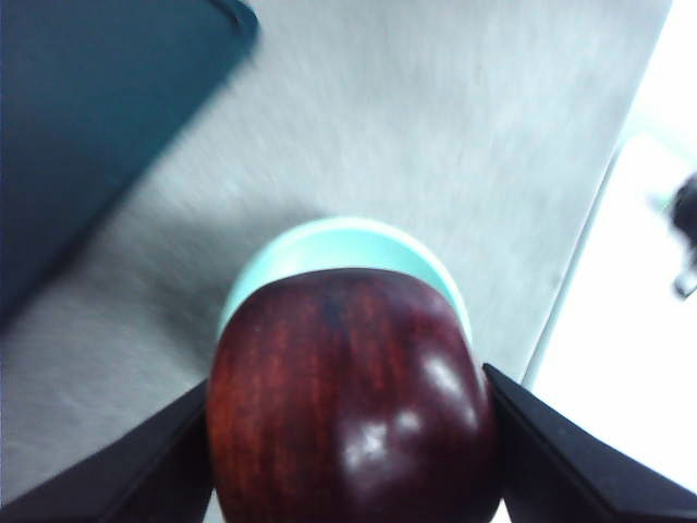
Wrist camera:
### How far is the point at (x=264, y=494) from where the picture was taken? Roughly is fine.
About 9 cm

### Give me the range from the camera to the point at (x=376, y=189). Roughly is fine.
About 32 cm

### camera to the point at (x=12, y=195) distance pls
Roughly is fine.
About 24 cm

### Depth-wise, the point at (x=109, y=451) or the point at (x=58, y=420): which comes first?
The point at (x=109, y=451)

